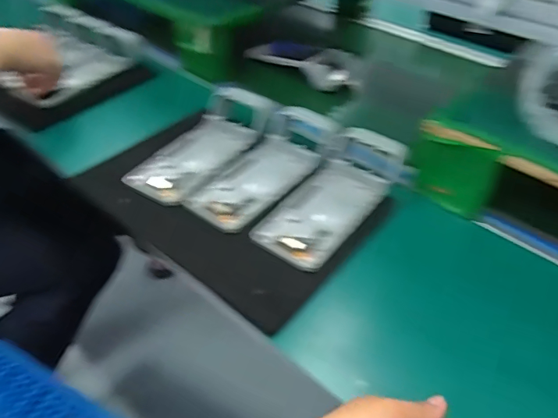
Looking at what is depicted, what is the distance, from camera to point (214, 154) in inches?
25.09

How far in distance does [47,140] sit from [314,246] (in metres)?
0.522

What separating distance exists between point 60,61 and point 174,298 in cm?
77.7

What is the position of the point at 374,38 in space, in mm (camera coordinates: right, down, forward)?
(228, -404, 1056)

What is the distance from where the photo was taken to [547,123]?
1.572 ft

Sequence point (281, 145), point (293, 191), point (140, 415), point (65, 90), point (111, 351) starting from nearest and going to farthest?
point (293, 191) < point (281, 145) < point (65, 90) < point (140, 415) < point (111, 351)

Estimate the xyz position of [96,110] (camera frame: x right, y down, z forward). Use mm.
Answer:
(-317, -172, 774)

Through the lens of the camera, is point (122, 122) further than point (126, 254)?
No

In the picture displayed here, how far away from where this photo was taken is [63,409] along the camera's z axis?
0.721 m

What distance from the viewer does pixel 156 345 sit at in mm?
1290

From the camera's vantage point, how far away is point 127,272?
1.173 meters

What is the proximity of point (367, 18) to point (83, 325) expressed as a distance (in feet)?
3.345

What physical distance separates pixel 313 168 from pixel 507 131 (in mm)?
242

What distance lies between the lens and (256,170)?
593 millimetres

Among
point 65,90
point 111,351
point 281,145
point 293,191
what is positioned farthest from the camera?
point 111,351

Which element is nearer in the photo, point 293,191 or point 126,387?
point 293,191

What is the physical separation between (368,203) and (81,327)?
881mm

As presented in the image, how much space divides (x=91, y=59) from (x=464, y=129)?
629 mm

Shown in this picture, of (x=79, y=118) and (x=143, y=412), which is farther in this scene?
(x=143, y=412)

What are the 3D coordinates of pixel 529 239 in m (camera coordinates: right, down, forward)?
(0.321, 0.039, 0.570)

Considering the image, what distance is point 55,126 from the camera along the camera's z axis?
0.742 metres

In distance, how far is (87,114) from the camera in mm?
769

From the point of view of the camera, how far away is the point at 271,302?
1.421 ft
